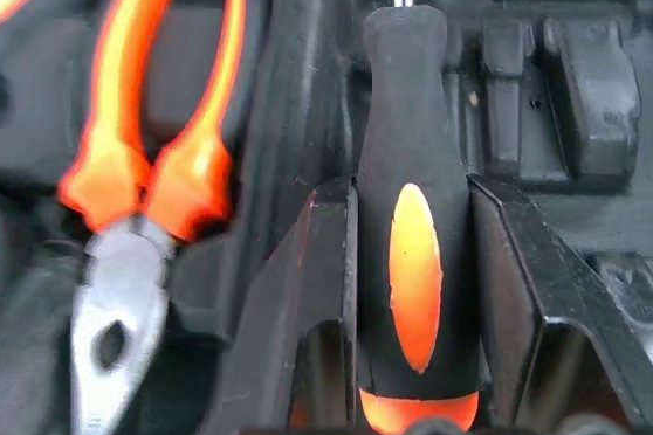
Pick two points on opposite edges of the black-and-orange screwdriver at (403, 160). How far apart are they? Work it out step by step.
Physical size: about 1.8 cm
Edges: (360, 161), (459, 159)
Apparent size = sqrt((459 - 360)^2 + (161 - 159)^2) = 99 px
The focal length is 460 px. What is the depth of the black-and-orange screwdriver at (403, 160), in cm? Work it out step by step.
Distance from the camera = focal length * physical size / apparent size = 460 * 1.8 / 99 = 8.4 cm
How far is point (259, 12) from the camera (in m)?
0.139
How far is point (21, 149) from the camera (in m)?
0.129
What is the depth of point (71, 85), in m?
0.134
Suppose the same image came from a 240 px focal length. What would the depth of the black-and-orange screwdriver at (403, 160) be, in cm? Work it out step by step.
Distance from the camera = focal length * physical size / apparent size = 240 * 1.8 / 99 = 4.4 cm
